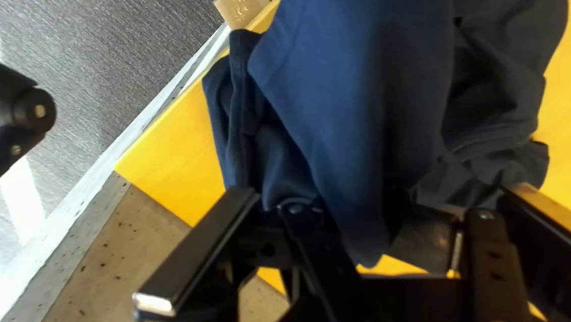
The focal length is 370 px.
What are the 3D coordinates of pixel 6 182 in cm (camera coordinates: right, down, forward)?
(-114.3, 8.7, 151.4)

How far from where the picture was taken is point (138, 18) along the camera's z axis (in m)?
1.08

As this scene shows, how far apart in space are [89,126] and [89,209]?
1.06m

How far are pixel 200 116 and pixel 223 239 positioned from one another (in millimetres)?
276

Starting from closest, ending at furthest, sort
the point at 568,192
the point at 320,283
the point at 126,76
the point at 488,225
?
the point at 320,283, the point at 488,225, the point at 568,192, the point at 126,76

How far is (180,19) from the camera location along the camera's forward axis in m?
1.07

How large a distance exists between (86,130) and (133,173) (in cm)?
107.3

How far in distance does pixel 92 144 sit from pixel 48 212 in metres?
0.48

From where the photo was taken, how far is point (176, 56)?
3.723 feet

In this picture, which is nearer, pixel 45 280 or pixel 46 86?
pixel 45 280

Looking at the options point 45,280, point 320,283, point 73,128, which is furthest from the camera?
point 73,128

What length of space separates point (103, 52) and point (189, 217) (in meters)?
0.94

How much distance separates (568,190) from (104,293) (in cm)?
46.7

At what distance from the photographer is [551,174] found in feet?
1.23

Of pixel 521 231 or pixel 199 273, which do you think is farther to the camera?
pixel 521 231

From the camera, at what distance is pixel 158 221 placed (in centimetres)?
43.3

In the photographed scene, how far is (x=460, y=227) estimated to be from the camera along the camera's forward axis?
11.6cm

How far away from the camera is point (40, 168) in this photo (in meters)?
1.46

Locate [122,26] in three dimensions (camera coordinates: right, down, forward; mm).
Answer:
(-490, -403, 1103)

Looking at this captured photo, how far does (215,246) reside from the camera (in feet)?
0.34

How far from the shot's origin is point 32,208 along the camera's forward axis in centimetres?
159.7

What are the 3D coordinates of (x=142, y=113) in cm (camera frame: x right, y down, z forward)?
(-46.7, -15.6, 120.6)

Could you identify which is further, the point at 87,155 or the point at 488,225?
the point at 87,155
